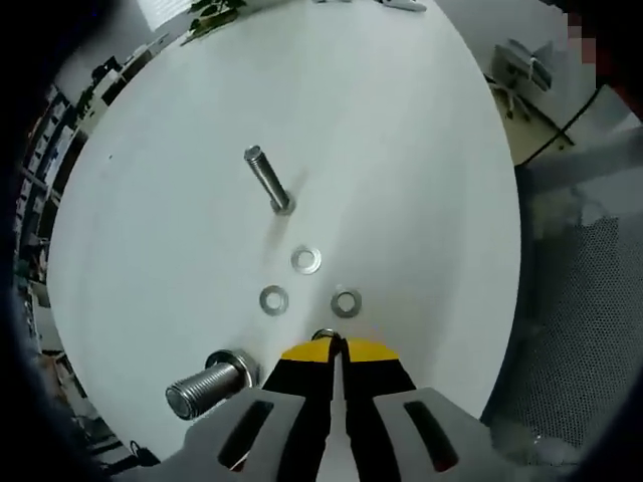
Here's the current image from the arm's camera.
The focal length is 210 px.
Operator: Point to a white table. If it isn't there, say "none".
Robot: 402,161
Operator: The thick threaded bolt is how far from the camera? A rough figure will do. Reply in plain English. If it isn't there, say "none".
Robot: The camera's distance to the thick threaded bolt comes out to 8 centimeters.
Operator: Find a slim threaded stud. Give the pixel, then the depth in cm. If it isn't there, say "none".
Robot: 267,181, 11 centimeters
Operator: Tell me the distance between the point at 489,206 and the point at 248,282. A rough figure will do. Reply in plain English.
Robot: The point at 489,206 and the point at 248,282 are 20 centimeters apart.
Operator: If I'm looking through this camera, how far away is the point at 274,234? A rough figure will do. Reply in plain English.
Robot: From the viewpoint of this photo, the point at 274,234 is 14 centimeters away.
